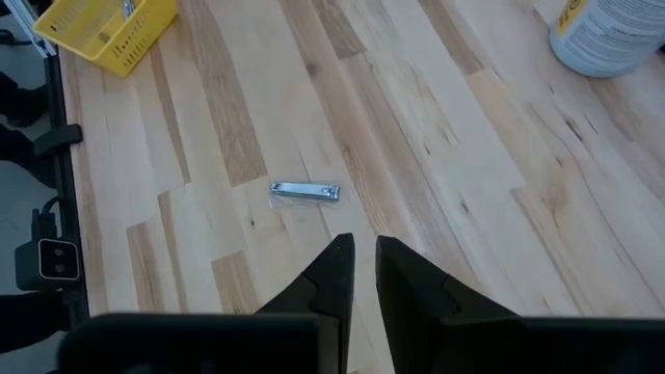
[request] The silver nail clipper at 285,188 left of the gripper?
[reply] Yes.
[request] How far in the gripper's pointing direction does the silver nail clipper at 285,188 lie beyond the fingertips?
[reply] Around 26.0 cm.
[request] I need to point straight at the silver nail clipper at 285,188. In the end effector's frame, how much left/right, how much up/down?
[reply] Left by 6.5 cm; down by 7.8 cm.
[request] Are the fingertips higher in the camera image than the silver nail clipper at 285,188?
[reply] No.
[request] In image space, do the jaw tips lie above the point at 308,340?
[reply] Yes.
